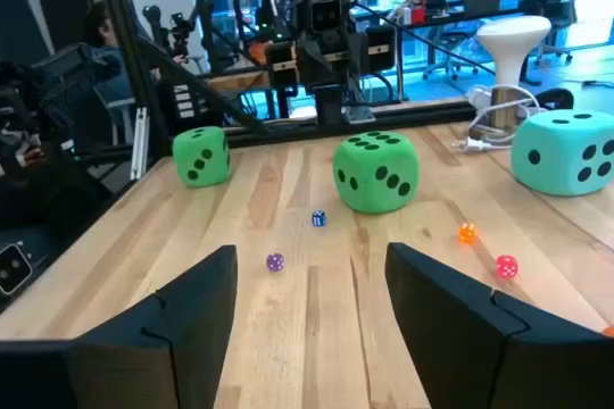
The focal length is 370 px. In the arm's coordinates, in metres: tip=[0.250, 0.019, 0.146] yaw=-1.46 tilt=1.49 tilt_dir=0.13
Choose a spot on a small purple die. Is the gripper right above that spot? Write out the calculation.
Small purple die: at (275, 260)
Going straight down, the gripper lands: below the image
Offset right in the image ≈ -0.048 m
Offset up in the image ≈ 0.225 m
Image right, in the arm's axes = (cos(yaw), sin(yaw)) = (cos(-1.46), sin(-1.46)) = (0.111, -0.994)
Image up, in the arm's axes = (-sin(yaw), cos(yaw)) = (0.994, 0.111)
Move = offset right × image right + offset up × image up = -0.048 × (0.111, -0.994) + 0.225 × (0.994, 0.111) = (0.218, 0.073) m
Goal = tip + move = (0.250, 0.019) + (0.218, 0.073) = (0.468, 0.092) m
Distance to move = √(0.218² + 0.073²) = 0.230 m
Lined up (within 0.02 m)? 0.230 ≥ 0.02, so no
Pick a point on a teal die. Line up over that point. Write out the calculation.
Teal die: at (571, 142)
Going straight down, the gripper lands: below the image
Offset right in the image ≈ 0.279 m
Offset up in the image ≈ 0.288 m
Image right, in the arm's axes = (cos(yaw), sin(yaw)) = (cos(-1.46), sin(-1.46)) = (0.111, -0.994)
Image up, in the arm's axes = (-sin(yaw), cos(yaw)) = (0.994, 0.111)
Move = offset right × image right + offset up × image up = 0.279 × (0.111, -0.994) + 0.288 × (0.994, 0.111) = (0.317, -0.245) m
Goal = tip + move = (0.250, 0.019) + (0.317, -0.245) = (0.567, -0.226) m
Distance to move = √(0.317² + (-0.245)²) = 0.401 m
Lined up before moving (within 0.02 m)? 0.401 ≥ 0.02, so no
